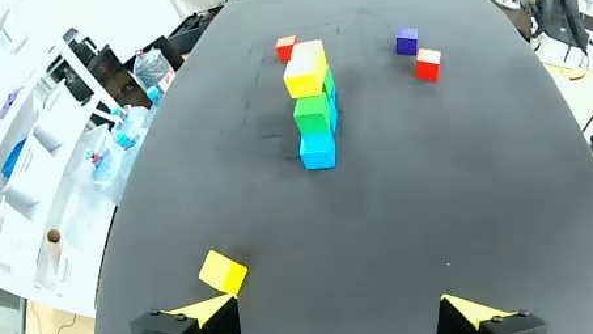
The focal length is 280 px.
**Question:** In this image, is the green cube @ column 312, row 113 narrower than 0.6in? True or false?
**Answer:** False.

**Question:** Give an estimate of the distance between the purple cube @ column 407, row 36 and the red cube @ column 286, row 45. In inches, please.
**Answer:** Approx. 7in.

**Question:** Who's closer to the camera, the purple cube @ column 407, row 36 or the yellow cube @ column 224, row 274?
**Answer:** The yellow cube.

